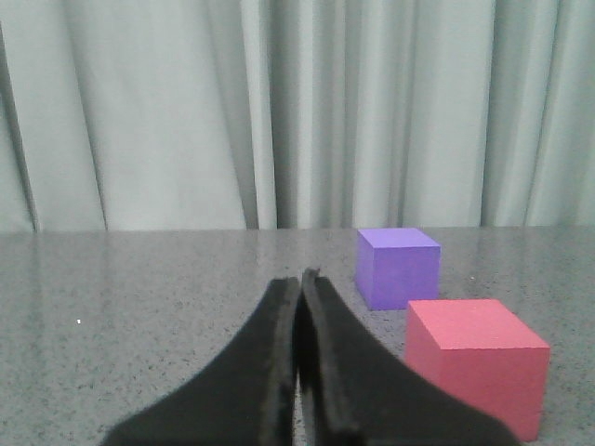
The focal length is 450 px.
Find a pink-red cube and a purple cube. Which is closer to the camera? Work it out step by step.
Pink-red cube: at (476, 360), depth ≈ 24.1 cm
Purple cube: at (397, 266), depth ≈ 40.2 cm
Comparison: 24.1 < 40.2
Closer to the camera: pink-red cube
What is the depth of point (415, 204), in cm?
70.0
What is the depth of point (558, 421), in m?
0.269
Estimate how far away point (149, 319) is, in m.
0.392
